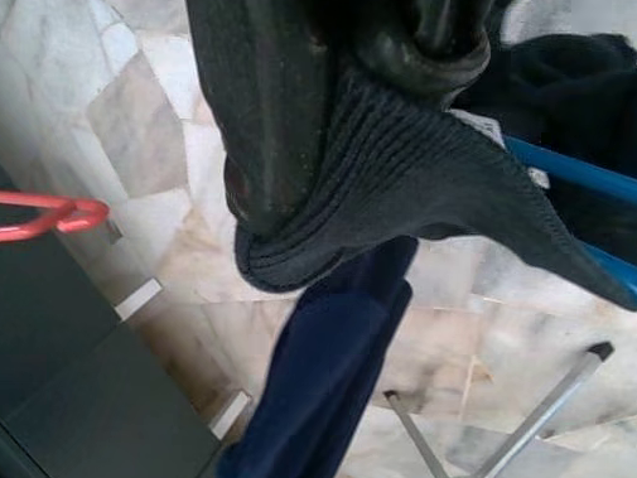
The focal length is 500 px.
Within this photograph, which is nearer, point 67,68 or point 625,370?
point 625,370

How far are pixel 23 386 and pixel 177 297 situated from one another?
467mm

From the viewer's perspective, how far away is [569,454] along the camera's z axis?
1.01m

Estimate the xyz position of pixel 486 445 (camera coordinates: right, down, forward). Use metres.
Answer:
(0.357, 0.440, 1.074)

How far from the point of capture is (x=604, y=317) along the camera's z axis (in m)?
0.87

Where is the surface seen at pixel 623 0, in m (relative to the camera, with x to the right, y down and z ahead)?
(0.380, -0.297, 0.663)

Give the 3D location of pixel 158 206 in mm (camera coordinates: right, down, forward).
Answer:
(-371, -76, 1157)

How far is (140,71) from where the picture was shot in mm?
1007

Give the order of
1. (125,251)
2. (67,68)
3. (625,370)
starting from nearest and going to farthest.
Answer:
(625,370) < (67,68) < (125,251)

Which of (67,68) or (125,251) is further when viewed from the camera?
(125,251)

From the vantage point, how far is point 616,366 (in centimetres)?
90.1

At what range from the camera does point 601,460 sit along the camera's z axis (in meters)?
0.99

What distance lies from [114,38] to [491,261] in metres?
0.84

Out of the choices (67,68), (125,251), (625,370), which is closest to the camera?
(625,370)

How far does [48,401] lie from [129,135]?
57.1cm

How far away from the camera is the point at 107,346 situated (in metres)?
1.01

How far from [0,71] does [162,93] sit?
0.46m

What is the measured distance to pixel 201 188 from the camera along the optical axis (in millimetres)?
1082

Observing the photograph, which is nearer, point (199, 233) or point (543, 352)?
point (543, 352)

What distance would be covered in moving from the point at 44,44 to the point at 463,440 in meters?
1.25

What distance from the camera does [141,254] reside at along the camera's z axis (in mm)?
1257

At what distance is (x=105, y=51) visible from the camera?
1.02m

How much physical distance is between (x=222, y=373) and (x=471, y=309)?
0.71m
